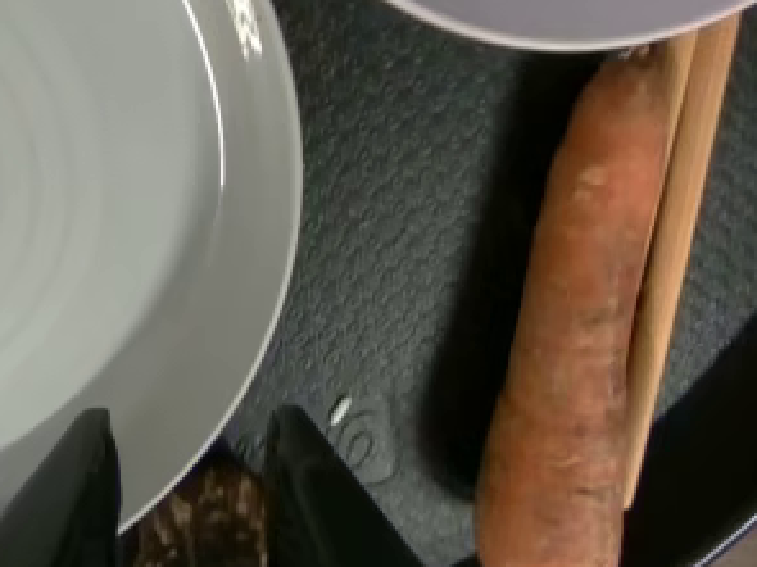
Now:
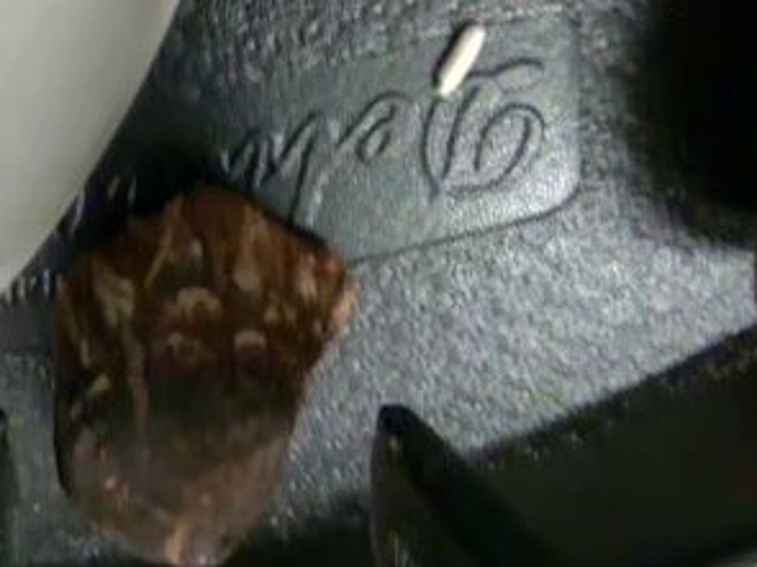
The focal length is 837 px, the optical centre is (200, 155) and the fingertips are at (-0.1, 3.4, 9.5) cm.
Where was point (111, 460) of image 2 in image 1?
out of view
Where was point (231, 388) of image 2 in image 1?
[233, 559]
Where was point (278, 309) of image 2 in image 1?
[254, 522]
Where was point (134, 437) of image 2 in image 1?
out of view
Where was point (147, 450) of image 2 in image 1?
out of view
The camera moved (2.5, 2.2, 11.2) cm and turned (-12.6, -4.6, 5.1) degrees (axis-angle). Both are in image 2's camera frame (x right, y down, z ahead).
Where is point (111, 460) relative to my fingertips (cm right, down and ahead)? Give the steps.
In image 1: out of view, so can't triangulate
Depth ≈ 8.1 cm
Right of the camera = (x − centre x) × depth ÷ focal length = (111 − 200) × 8.1 ÷ 837 = -0.9 cm
Down from the camera = (y − centre y) × depth ÷ focal length = (460 − 155) × 8.1 ÷ 837 = 3.0 cm
Offset = (right, down, depth) − fingertips = (-0.9, 3.0, 8.1) − (-0.1, 3.4, 9.5) = (-0.8, -0.4, -1.4) cm
If I closed now, would that point be between the fingertips? maybe
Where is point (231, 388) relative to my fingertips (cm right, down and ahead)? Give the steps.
In image 1: (233, 559)
Lens distortion: small
Corrected for the turn = (233, 559) rotated by (12.6, 4.6, -5.1) degrees = (321, 346)
Parallax in x = 321 − 231 = 90 px
Pixels from centre = 321 − 200 = 121 px
Depth = (focal length × move right − pixels from centre × move ahead) ÷ parallax = (837 × 2.5 − 121 × 11.2) ÷ 90 = (2092.5 − 1355.2) ÷ 90 = 737.3 ÷ 90 = 8.2 cm
Right of the camera = (x − centre x) × depth ÷ focal length = (231 − 200) × 8.2 ÷ 837 = 0.3 cm
Down from the camera = (y − centre y) × depth ÷ focal length = (388 − 155) × 8.2 ÷ 837 = 2.3 cm
Offset = (right, down, depth) − fingertips = (0.3, 2.3, 8.2) − (-0.1, 3.4, 9.5) = (0.4, -1.1, -1.3) cm
If I closed now, would that point be between the fingertips? maybe
